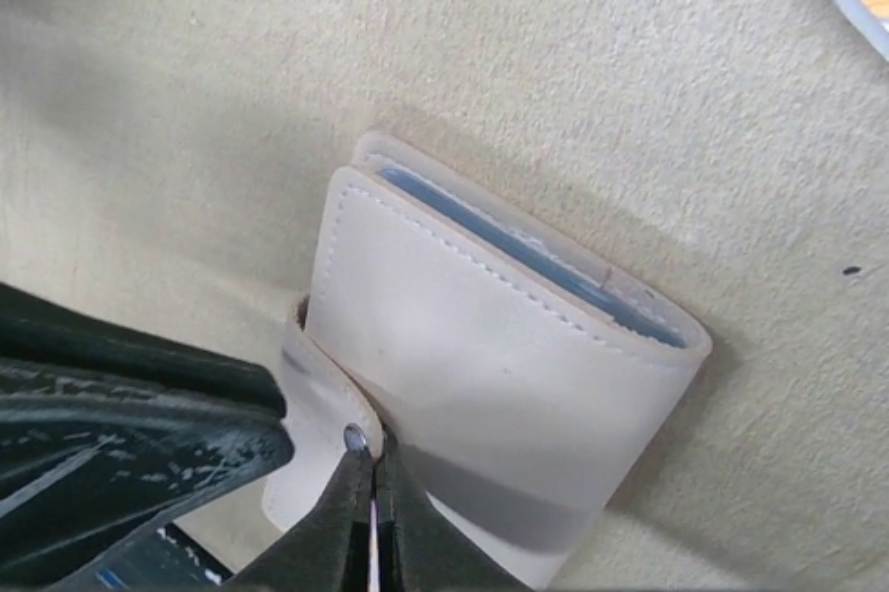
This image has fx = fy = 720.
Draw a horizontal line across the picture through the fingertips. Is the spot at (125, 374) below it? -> No.
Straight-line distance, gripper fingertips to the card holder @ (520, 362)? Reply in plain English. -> I estimate 4.1 cm.
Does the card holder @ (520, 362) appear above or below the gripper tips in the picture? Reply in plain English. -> The card holder @ (520, 362) appears above the gripper tips in the picture.
